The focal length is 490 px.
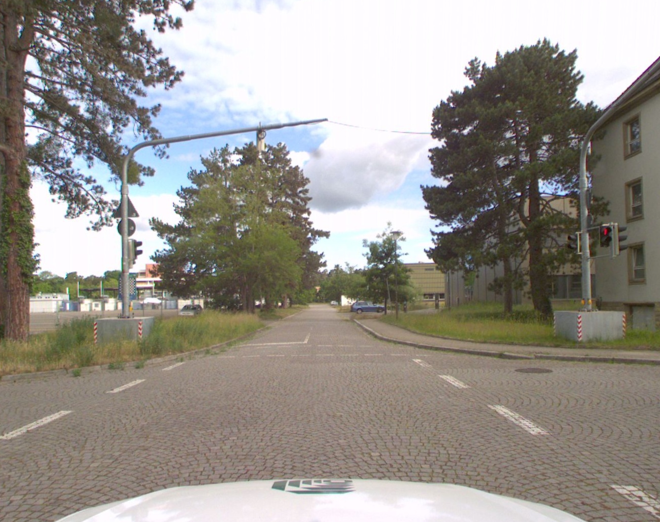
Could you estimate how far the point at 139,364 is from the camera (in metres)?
12.0

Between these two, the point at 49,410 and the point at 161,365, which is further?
the point at 161,365

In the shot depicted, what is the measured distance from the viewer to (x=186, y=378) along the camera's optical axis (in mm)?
9708

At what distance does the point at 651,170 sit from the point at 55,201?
2935cm

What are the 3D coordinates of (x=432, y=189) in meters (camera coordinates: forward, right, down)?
(32.96, 6.56, -4.51)

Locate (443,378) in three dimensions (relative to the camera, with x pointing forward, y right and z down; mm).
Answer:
(9264, 2096, 2195)

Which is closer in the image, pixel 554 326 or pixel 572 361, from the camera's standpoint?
pixel 572 361

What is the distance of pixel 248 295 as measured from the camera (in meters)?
46.4

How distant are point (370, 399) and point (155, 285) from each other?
155ft

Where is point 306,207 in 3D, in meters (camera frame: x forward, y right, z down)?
(57.27, -2.99, -6.00)

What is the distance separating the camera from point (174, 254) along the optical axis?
45436mm

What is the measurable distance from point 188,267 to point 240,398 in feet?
163

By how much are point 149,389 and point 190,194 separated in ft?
154

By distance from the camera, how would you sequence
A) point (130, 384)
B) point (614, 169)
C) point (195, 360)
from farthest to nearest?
point (614, 169)
point (195, 360)
point (130, 384)

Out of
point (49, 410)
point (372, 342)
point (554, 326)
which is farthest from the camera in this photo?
point (372, 342)

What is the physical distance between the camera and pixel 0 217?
51.3 ft

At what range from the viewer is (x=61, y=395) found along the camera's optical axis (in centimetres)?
802

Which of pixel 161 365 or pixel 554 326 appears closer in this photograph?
pixel 161 365

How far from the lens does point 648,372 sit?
10.00 metres

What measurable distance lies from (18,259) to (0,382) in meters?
5.74

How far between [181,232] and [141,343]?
41.1 m

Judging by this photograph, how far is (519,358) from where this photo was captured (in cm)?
1311

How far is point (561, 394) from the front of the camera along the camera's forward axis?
759 centimetres
